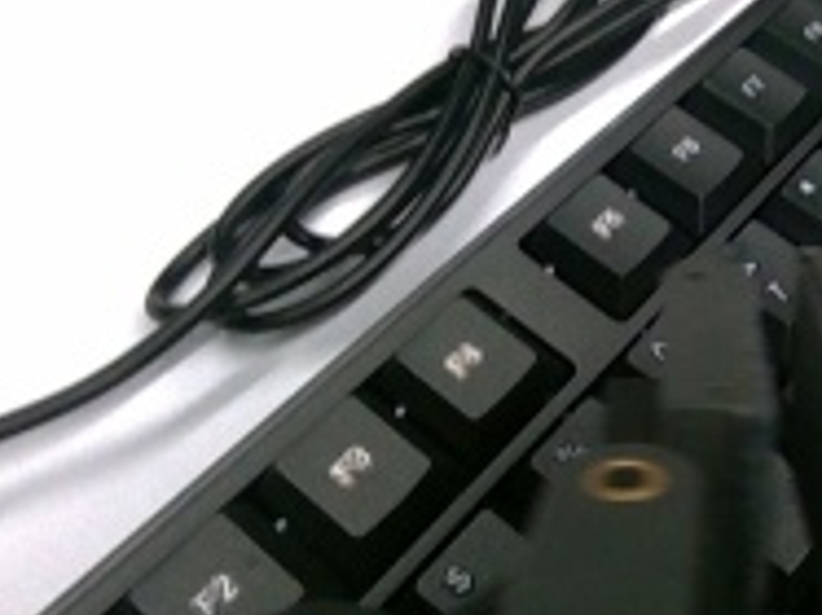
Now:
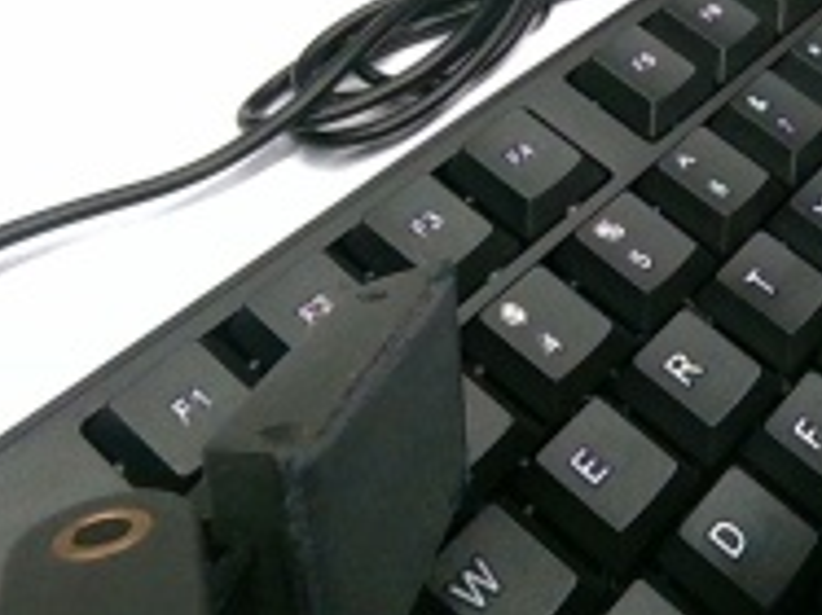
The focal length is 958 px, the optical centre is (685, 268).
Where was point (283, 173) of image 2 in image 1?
[203, 365]
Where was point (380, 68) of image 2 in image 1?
[315, 226]
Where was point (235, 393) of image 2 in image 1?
out of view
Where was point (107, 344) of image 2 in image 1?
out of view
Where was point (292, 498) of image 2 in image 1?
out of view
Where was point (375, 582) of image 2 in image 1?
out of view
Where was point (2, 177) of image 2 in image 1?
out of view
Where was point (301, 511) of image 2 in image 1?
out of view
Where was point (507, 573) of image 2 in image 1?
out of view
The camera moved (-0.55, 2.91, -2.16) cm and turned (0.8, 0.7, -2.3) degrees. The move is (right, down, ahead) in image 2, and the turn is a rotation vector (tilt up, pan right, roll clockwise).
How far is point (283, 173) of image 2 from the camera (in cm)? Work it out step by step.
In image 1: (203, 365)
Lens distortion: small
With the camera's turn undone = (203, 365) rotated by (-0.8, -0.7, 2.3) degrees = (184, 359)
Parallax in y = 359 − 173 = 186 px
Pixels from centre = 359 − 268 = 91 px
Depth = (focal length × move down − pixels from centre × move ahead) / parallax = (958 × 2.91 − 91 × (-2.16)) / 186 = (2787.78 − (-196.56)) / 186 = 2984.34 / 186 = 16.0 cm
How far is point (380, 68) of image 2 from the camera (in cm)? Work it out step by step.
In image 1: (315, 226)
Lens distortion: small
With the camera's turn undone = (315, 226) rotated by (-0.8, -0.7, 2.3) degrees = (303, 224)
Parallax in y = 224 − 68 = 156 px
Pixels from centre = 224 − 268 = -44 px
Depth = (focal length × move down − pixels from centre × move ahead) / parallax = (958 × 2.91 − (-44) × (-2.16)) / 156 = (2787.78 − 95.04) / 156 = 2692.74 / 156 = 17.3 cm
